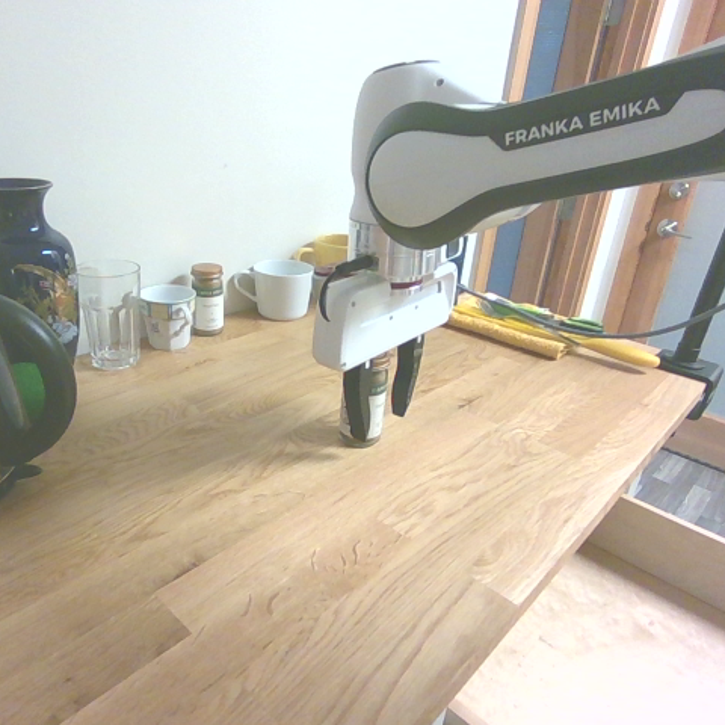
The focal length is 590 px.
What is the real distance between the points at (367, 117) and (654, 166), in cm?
24.8
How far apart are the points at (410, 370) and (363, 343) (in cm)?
11.8
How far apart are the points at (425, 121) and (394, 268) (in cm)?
16.8
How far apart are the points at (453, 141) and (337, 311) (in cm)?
18.4
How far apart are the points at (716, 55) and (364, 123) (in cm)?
26.4
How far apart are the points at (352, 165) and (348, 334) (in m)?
0.15
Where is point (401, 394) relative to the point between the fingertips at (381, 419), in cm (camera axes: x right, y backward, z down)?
2.5, -1.6, -2.6
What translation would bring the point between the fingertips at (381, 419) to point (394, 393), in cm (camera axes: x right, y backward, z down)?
1.9, -2.2, -2.7
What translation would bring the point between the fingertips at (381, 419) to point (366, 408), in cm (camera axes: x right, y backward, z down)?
-2.3, 4.9, -1.6
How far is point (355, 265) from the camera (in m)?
0.53
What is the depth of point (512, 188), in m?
0.36
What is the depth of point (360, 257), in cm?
54.2
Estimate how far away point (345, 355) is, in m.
0.54
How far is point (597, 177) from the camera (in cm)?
33.8
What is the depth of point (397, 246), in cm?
52.9
